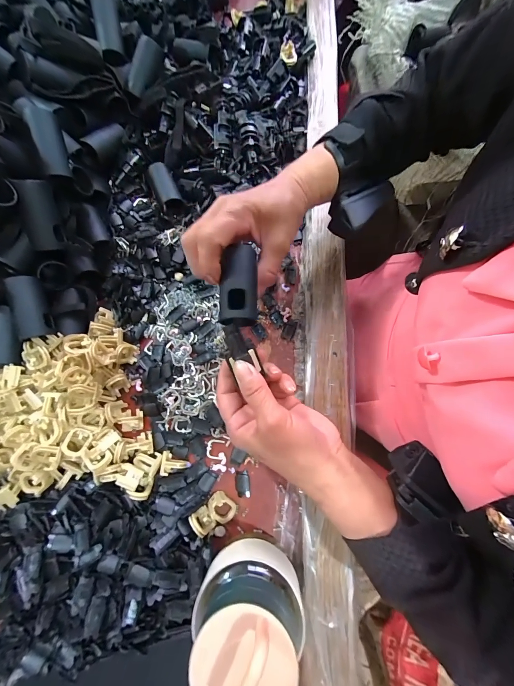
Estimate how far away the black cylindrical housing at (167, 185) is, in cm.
36.7
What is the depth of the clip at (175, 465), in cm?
28.1
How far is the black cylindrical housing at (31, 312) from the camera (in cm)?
28.7
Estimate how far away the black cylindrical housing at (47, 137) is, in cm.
28.4
